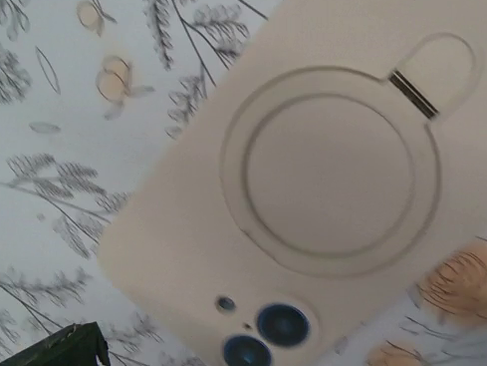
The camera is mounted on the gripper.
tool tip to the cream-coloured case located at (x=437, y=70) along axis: 0.04 m
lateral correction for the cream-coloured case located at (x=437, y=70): Right
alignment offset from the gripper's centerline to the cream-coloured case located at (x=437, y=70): Right 0.03 m, then up 0.05 m
